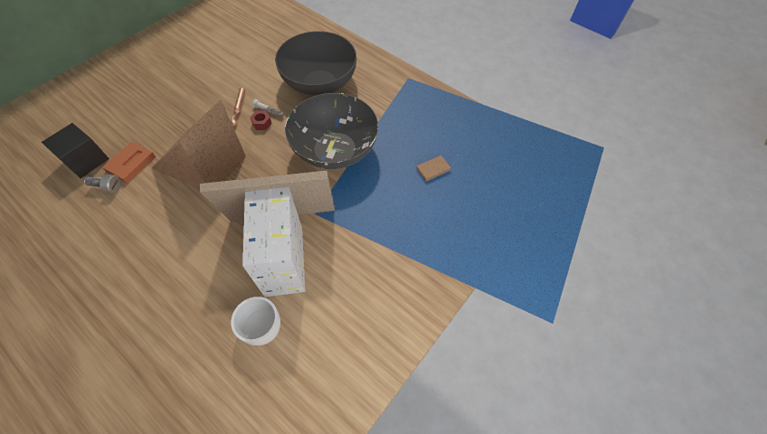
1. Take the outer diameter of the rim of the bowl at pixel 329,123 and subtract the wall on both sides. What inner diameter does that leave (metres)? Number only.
0.154
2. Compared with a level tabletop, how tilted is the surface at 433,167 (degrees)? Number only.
0
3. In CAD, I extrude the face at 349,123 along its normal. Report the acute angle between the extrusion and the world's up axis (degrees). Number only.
42
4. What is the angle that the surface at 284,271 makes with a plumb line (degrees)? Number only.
0
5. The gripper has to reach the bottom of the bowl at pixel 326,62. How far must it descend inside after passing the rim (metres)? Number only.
0.059
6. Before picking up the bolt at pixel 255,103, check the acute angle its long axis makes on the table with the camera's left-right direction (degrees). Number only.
28
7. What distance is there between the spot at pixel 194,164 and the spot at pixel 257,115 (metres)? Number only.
0.190
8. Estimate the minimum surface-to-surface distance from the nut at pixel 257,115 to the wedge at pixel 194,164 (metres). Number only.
0.059
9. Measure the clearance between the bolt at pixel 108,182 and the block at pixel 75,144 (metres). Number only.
0.026
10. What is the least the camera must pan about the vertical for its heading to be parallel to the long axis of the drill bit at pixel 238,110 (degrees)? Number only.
1
